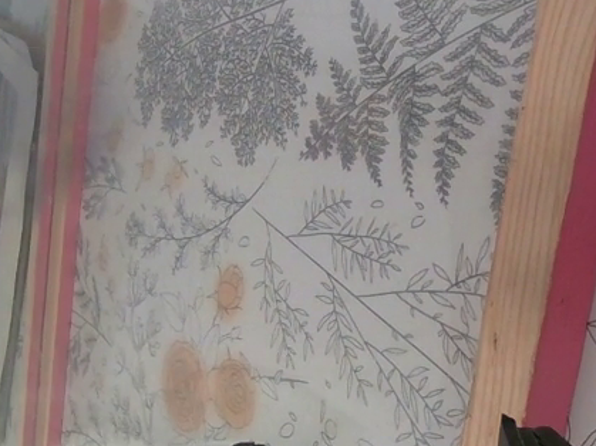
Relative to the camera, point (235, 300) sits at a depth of 23.7 cm.
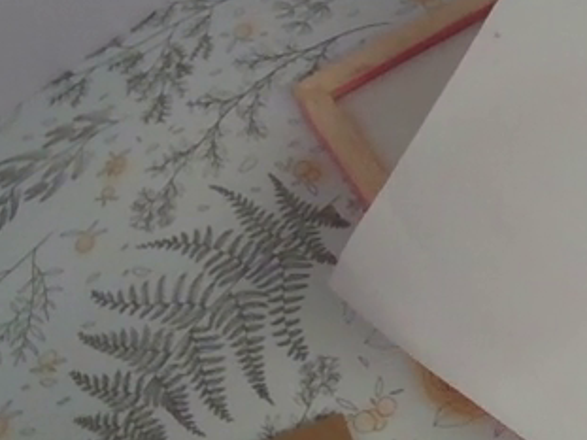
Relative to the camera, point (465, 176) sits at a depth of 26.9 cm.
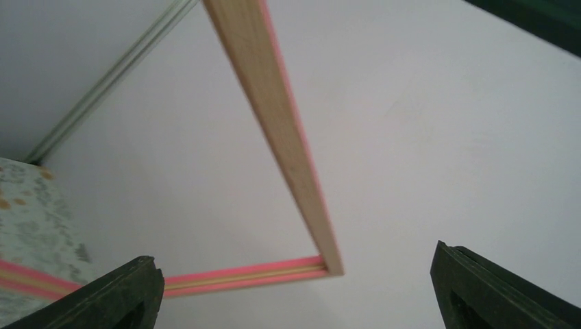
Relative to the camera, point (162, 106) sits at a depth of 72.6 cm.
